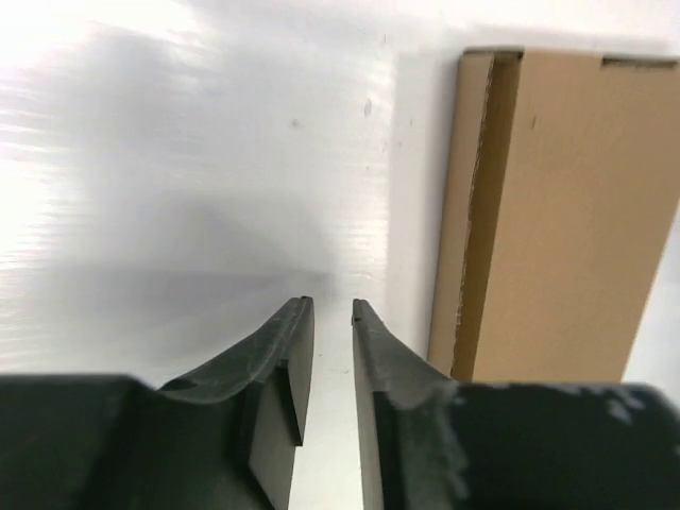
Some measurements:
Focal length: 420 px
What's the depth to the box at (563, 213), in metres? About 0.173 metres from the camera.
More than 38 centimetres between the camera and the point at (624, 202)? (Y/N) N.
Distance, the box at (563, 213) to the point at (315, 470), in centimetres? About 17.0 centimetres apart.
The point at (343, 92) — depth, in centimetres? It's 14.7 centimetres away.
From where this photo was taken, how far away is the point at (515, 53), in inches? It's 5.5 inches away.
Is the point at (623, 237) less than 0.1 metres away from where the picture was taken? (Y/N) N.
